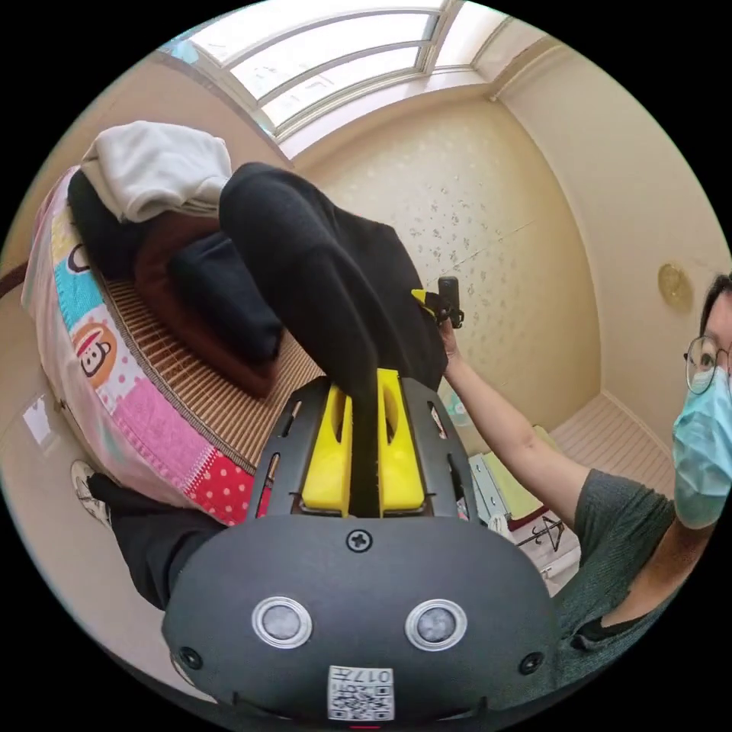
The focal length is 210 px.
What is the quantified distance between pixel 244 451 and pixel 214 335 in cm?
16.2

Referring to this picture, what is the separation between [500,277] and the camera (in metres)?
1.590

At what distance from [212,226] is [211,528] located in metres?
0.448

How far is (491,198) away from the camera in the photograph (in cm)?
129.3

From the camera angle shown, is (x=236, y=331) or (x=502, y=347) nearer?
(x=236, y=331)

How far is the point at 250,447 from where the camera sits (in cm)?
26.0

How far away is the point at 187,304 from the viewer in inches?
8.05

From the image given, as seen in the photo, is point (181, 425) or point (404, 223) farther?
point (404, 223)

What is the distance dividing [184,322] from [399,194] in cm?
179.0

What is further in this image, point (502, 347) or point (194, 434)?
point (502, 347)

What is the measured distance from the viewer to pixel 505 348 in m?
1.870

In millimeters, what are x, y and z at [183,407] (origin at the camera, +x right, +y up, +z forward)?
(-228, -42, 198)

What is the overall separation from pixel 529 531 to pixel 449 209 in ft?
10.872

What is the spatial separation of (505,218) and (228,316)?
2.185 meters

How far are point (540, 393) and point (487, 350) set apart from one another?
108.0 centimetres

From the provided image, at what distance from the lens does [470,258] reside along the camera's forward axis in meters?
1.530

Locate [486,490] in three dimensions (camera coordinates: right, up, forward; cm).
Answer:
(130.8, -132.8, 199.9)

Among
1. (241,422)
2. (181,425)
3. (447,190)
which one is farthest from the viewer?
(447,190)

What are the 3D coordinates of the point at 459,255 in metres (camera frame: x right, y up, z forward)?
(0.727, 0.970, 1.520)

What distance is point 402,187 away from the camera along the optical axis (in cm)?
129.5

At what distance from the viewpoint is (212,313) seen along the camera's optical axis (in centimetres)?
22.3

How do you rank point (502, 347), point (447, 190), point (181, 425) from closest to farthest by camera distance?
point (181, 425) < point (447, 190) < point (502, 347)

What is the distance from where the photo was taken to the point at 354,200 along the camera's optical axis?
1338 millimetres
